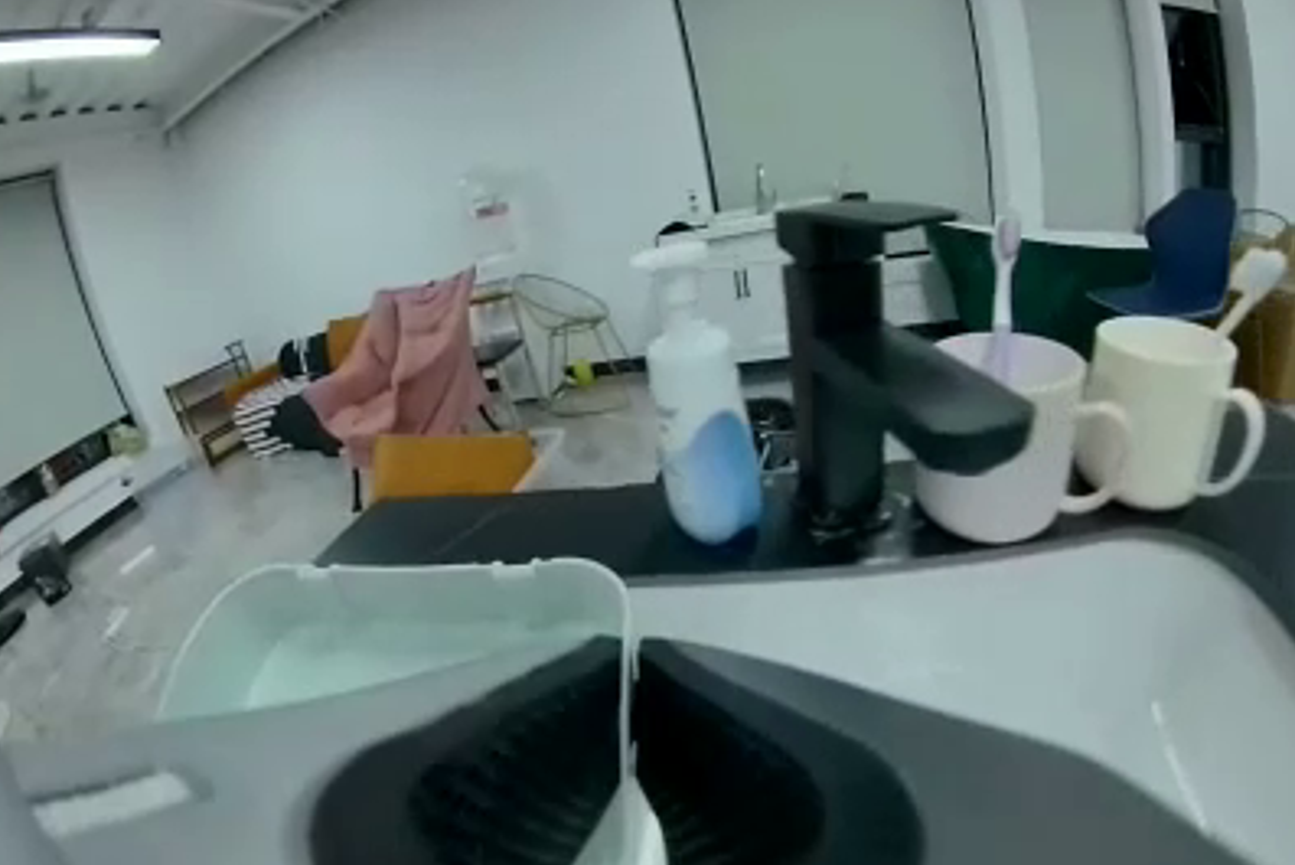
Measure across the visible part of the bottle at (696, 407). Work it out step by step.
Real size ≈ 16.2 cm
Edges: (661, 247), (725, 540)
Size in pixels = √((725 − 661)² + (540 − 247)²) = 300 px
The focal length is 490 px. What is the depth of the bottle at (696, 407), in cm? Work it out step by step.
Distance = focal length × real size ÷ size in pixels = 490 × 16.2 ÷ 300 = 26.5 cm
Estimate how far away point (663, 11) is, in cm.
216.1
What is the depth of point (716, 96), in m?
2.359
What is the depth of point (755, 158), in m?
2.445
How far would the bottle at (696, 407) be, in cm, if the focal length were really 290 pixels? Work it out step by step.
Distance = focal length × real size ÷ size in pixels = 290 × 16.2 ÷ 300 = 15.7 cm
